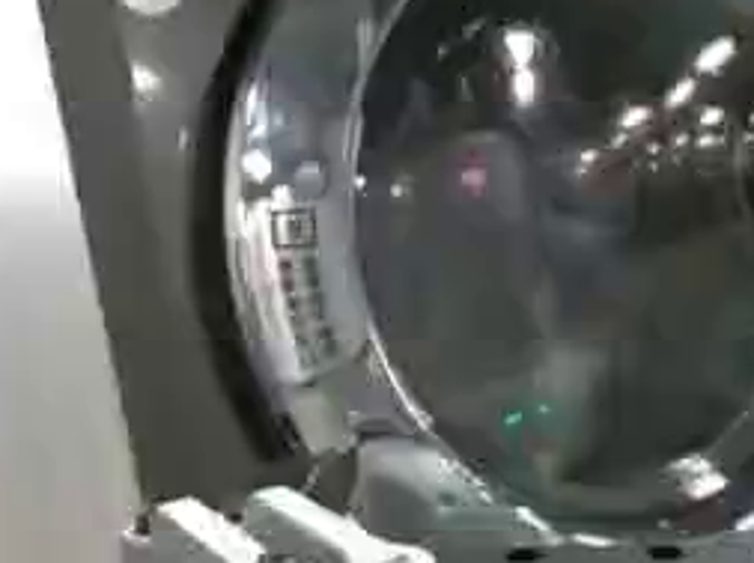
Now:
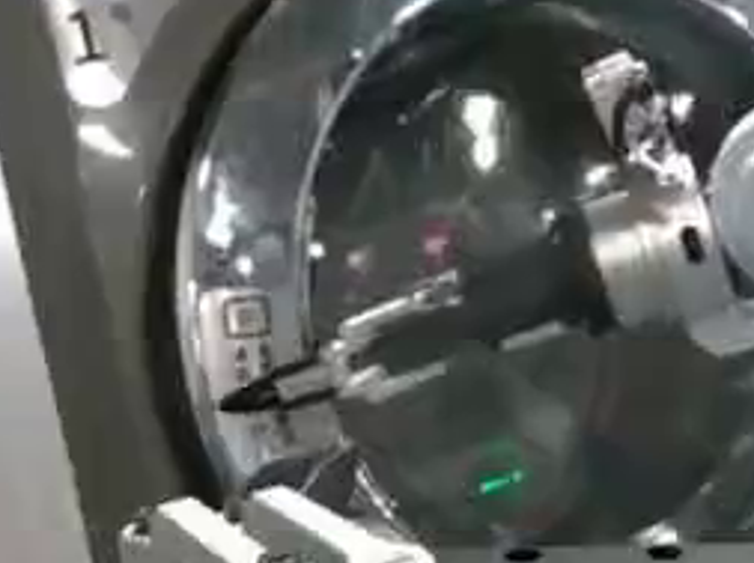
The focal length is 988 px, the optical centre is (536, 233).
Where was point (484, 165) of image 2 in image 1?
[522, 99]
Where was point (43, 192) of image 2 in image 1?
[90, 101]
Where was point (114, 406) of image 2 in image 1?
[156, 314]
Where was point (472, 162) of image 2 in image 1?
[510, 96]
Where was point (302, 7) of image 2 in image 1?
out of view
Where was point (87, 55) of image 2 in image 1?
out of view
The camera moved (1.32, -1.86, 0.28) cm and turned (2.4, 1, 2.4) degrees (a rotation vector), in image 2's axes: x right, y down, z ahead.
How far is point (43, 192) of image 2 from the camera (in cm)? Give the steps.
Match in image 1: (90, 101)
Lens distortion: small
Without the rotation = (90, 101) rotated by (-2.4, -1, -2.4) degrees = (67, 161)
Disparity in y = 161 - 192 = -31 px
Pixels from centre = 161 - 233 = -72 px
Depth = (focal length · move down - pixels from centre · move ahead) / disparity = (988 · (-1.86) - (-72) · 0.28) / (-31) = (-1837.68 - (-20.16)) / (-31) = -1817.52 / (-31) = 58.6 cm
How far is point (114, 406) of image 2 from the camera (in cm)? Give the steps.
Match in image 1: (156, 314)
Lens distortion: small
Without the rotation = (156, 314) rotated by (-2.4, -1, -2.4) degrees = (139, 373)
Disparity in y = 373 - 406 = -33 px
Pixels from centre = 373 - 233 = 140 px
Depth = (focal length · move down - pixels from centre · move ahead) / disparity = (988 · (-1.86) - 140 · 0.28) / (-33) = (-1837.68 - 39.2) / (-33) = -1876.88 / (-33) = 56.9 cm
